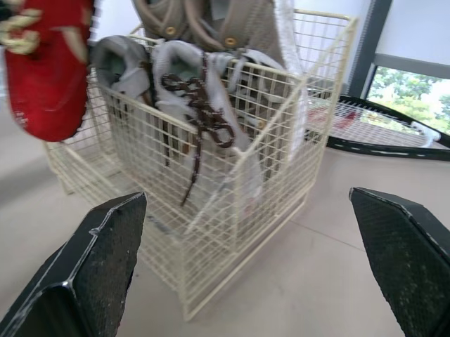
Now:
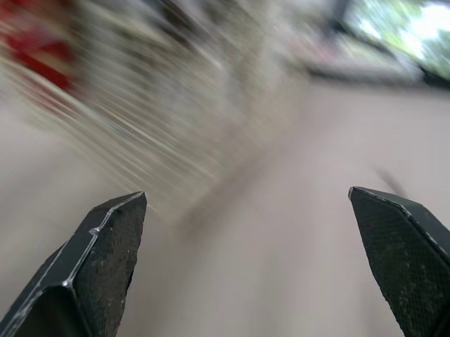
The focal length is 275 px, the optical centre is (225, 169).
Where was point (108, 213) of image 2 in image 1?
on the gripper
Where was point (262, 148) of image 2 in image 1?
[283, 219]
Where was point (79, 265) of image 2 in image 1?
on the gripper
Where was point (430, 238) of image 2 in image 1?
on the gripper
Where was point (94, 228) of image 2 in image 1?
on the gripper
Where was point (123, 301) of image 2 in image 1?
on the gripper
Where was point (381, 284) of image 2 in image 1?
on the gripper
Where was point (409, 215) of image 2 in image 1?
on the gripper
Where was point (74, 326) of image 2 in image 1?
on the gripper
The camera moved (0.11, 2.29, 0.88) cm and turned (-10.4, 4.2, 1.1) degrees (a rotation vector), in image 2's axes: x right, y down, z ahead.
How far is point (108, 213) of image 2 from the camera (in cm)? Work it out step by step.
Match in image 1: it moves with the camera, so can't triangulate
Estimated depth ≈ 7.3 cm
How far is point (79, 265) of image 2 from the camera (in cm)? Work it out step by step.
Match in image 1: it moves with the camera, so can't triangulate
Estimated depth ≈ 5.8 cm
